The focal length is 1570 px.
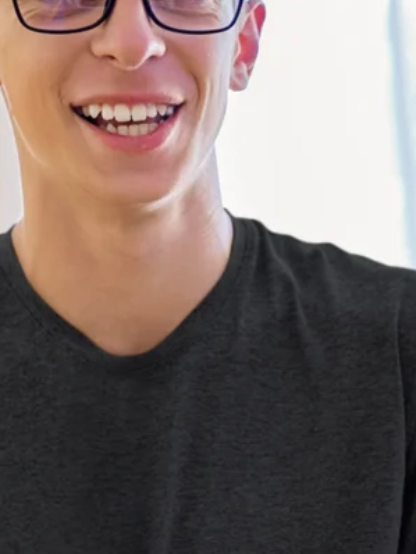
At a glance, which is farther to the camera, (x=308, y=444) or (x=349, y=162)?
(x=349, y=162)

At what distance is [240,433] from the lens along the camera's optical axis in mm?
1118

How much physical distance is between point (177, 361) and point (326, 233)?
4028 mm

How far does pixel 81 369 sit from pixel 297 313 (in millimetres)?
165

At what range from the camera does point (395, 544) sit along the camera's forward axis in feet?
3.68

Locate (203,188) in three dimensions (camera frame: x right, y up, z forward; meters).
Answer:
(0.00, 0.07, 1.18)

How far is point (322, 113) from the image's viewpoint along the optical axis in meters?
5.14

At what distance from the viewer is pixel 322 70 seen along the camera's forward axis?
5.11m

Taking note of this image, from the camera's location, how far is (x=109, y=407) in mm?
1118

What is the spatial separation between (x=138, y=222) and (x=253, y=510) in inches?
8.7

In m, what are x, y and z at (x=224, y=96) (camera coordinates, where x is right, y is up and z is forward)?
(0.01, 0.13, 1.15)

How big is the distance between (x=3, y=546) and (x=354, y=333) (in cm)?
29

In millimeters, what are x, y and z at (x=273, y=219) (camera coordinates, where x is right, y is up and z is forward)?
(218, 193, 5258)

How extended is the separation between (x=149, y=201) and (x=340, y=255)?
18 cm

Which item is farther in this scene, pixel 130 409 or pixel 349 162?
pixel 349 162

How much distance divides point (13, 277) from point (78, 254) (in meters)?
0.05

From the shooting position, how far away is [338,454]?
1.12 m

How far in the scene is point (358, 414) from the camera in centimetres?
113

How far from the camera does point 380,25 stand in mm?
4961

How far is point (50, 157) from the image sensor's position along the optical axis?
44.3 inches
